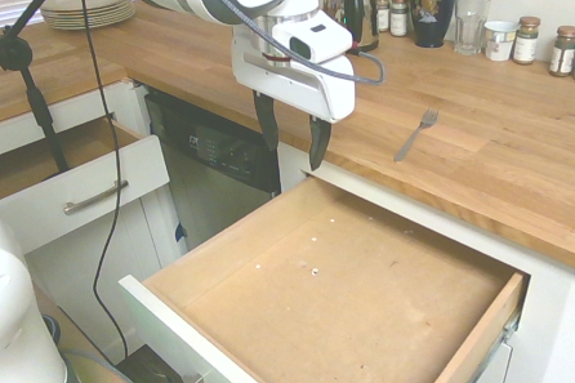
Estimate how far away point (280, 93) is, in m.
0.66
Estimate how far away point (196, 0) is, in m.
0.49
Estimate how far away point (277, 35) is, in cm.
58.3
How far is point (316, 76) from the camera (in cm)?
60.6
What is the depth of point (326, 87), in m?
0.59
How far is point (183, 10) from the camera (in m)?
0.53
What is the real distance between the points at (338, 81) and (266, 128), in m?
0.18
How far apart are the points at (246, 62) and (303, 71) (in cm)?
10.7
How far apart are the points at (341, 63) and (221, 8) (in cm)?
15.8
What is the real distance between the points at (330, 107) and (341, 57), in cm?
6.1
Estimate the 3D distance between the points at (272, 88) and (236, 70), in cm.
7.3
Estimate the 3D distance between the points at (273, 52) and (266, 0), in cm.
9.2
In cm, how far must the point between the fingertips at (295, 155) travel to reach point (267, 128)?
5.7
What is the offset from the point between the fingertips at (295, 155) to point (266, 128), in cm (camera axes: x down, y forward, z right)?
-3.9, 0.1, -4.3
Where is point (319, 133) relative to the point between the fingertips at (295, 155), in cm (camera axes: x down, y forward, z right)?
-2.7, -7.3, 3.8
